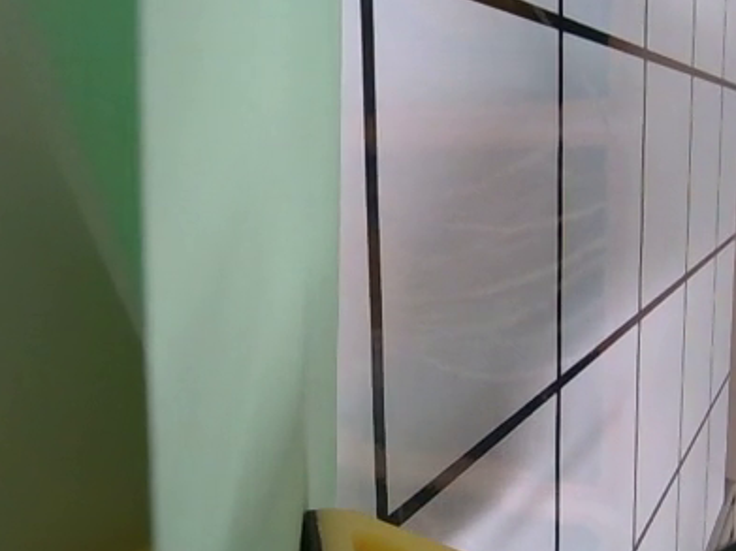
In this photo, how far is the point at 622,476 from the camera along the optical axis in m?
0.295

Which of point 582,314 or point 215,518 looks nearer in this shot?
point 215,518

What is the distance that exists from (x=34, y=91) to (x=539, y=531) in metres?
0.188

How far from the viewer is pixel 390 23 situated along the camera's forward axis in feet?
0.421

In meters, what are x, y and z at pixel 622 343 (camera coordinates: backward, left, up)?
(-0.283, -0.092, -0.025)

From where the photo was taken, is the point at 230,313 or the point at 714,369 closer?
the point at 230,313

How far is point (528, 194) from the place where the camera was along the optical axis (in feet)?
0.623

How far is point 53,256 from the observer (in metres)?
0.073

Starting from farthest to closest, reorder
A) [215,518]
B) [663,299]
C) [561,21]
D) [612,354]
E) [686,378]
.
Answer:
[686,378], [663,299], [612,354], [561,21], [215,518]

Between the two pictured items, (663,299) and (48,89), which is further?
(663,299)

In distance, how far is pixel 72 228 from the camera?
0.075 m

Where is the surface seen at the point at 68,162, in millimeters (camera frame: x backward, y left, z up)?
(-74, 31, 12)

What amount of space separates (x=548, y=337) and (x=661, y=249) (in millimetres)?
145

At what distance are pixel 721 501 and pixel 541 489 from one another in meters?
0.429

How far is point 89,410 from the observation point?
78 mm

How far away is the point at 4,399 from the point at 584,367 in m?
0.203

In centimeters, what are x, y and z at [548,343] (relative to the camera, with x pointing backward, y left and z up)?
(-21.1, -4.9, -1.9)

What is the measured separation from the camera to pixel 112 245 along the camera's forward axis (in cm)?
7.8

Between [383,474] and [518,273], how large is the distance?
0.237 ft

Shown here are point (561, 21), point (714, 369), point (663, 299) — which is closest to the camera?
point (561, 21)

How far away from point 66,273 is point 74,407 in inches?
0.57

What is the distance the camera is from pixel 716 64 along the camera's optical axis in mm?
432

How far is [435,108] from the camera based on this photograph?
0.475 ft
